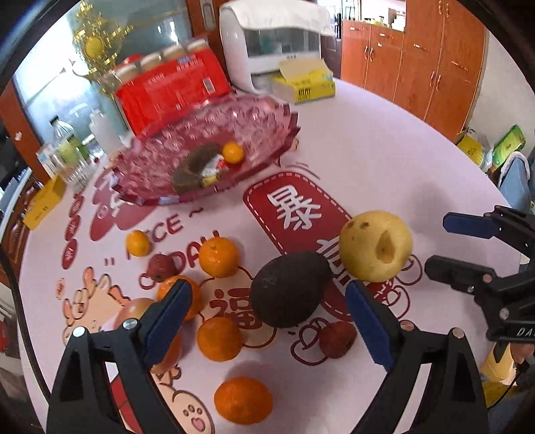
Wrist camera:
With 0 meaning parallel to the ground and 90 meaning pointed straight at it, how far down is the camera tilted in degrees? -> 53
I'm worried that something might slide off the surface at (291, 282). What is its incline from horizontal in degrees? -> 23
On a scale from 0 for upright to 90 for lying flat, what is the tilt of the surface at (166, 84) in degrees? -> 18
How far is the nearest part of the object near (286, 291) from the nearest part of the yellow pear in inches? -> 0.5
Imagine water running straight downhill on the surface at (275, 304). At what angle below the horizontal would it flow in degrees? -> 28
